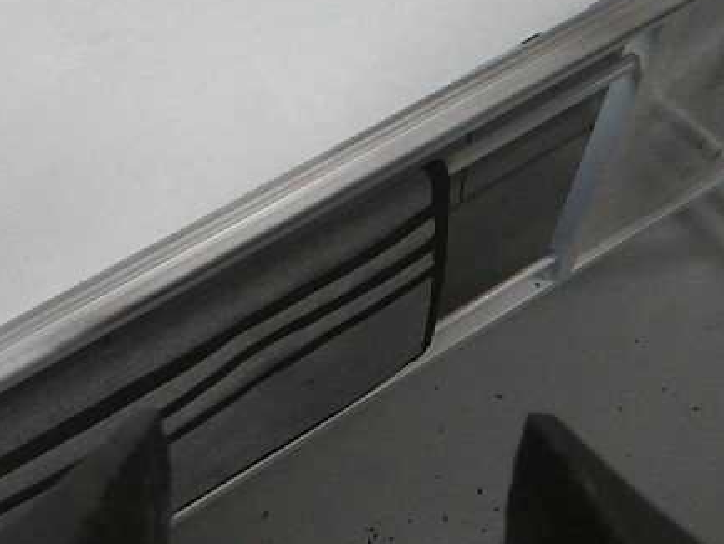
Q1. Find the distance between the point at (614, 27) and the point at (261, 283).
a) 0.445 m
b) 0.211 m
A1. b

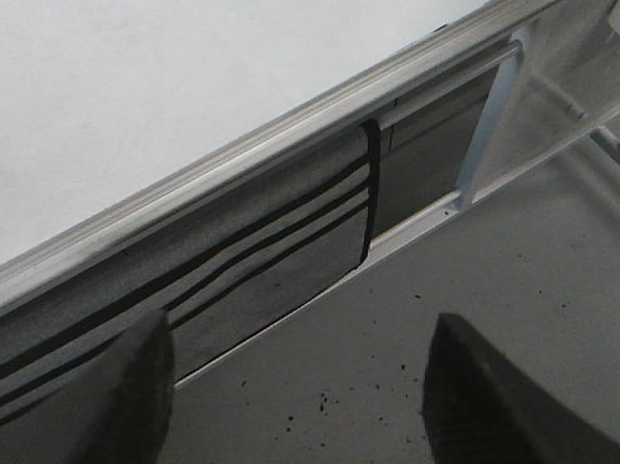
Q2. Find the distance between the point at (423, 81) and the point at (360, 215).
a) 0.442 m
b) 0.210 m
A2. b

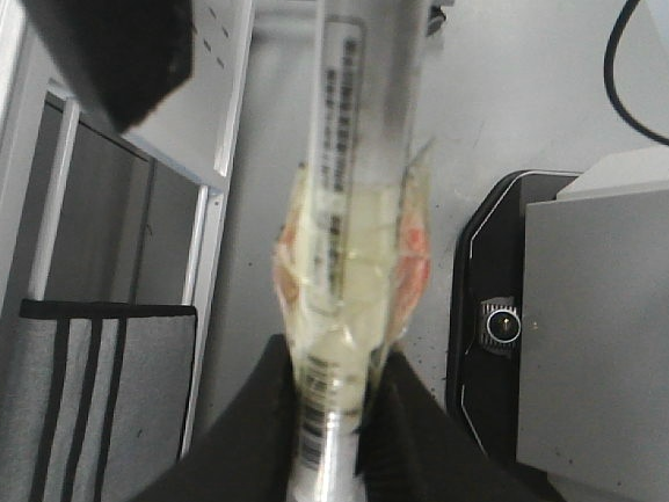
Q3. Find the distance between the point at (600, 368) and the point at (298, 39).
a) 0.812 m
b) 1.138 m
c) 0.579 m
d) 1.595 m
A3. a

